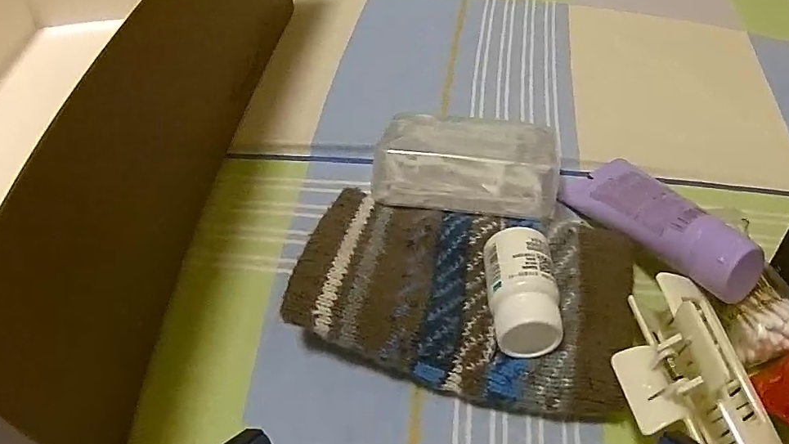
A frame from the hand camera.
**Sliding the striped knit hat straight sideways in the image until it meets the purple tube, which direction would it travel: left or right?
(A) left (B) right**
B

**Viewing this photo upside down, on which side of the purple tube does the white pill bottle near column 522, row 293 appear: left or right?
(A) right (B) left**
A

**If you slide a sheet of paper down over the printed photo from its top edge, which of the purple tube or the striped knit hat gets hidden first?
(A) the striped knit hat (B) the purple tube**
B

